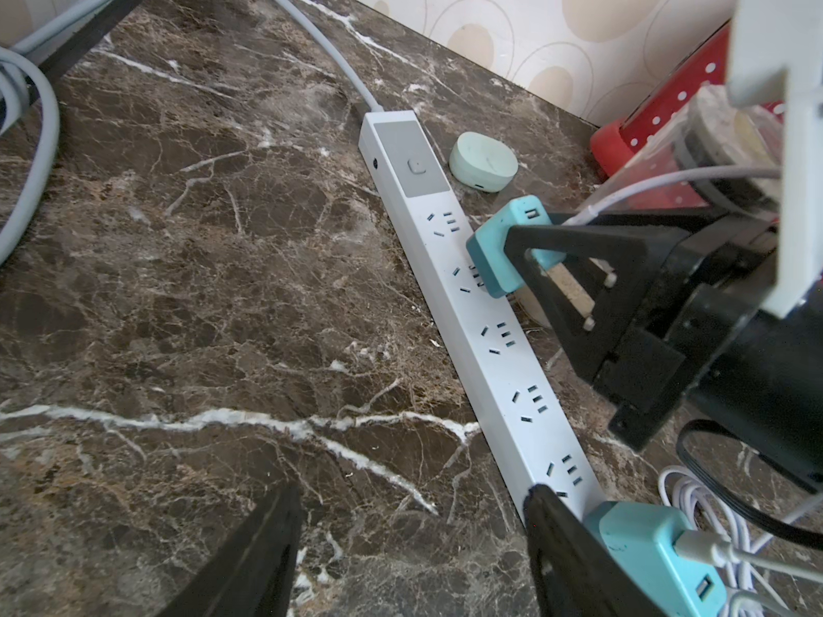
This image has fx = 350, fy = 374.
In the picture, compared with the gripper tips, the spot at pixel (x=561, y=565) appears lower.
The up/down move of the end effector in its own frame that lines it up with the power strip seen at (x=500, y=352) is 3.5 cm down.
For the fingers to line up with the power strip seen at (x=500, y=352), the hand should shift 5.8 cm right.
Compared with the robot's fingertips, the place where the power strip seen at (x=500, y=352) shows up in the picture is higher.
